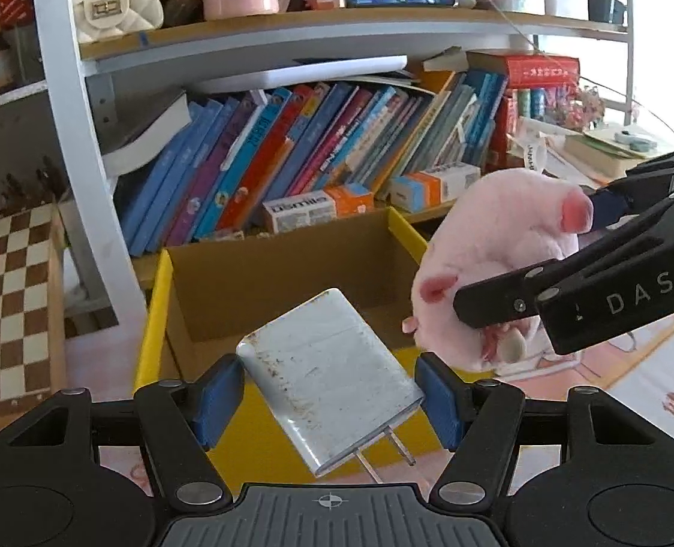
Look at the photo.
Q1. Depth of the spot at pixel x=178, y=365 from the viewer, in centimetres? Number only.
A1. 35.6

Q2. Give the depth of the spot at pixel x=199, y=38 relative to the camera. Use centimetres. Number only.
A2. 46.4

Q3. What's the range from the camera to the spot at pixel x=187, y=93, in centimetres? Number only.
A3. 55.3

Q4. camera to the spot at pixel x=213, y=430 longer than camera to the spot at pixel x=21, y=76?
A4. no

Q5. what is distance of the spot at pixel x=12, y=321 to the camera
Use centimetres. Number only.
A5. 37.0

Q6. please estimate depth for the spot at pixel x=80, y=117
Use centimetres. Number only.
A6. 38.8

